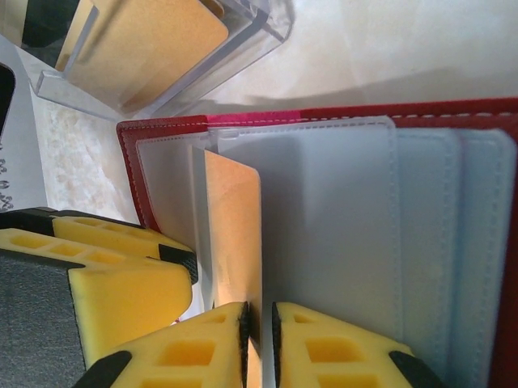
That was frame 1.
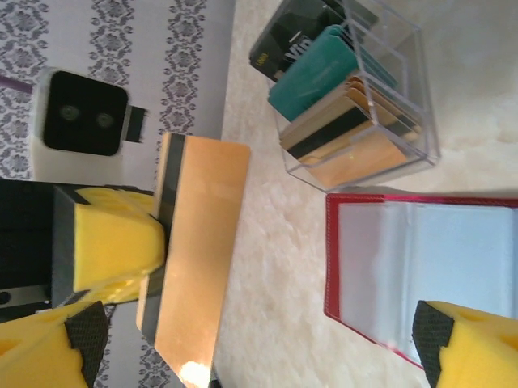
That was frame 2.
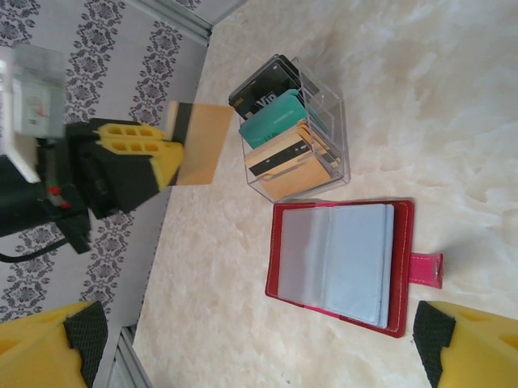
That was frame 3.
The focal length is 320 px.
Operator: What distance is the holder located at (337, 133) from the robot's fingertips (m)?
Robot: 0.254 m
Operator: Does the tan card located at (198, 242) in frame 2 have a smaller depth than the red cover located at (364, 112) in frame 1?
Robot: no
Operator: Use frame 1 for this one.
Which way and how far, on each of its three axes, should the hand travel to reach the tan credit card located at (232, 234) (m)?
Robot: left: 0.009 m, up: 0.020 m, forward: 0.013 m
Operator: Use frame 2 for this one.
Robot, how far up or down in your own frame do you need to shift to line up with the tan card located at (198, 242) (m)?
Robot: up: 0.011 m
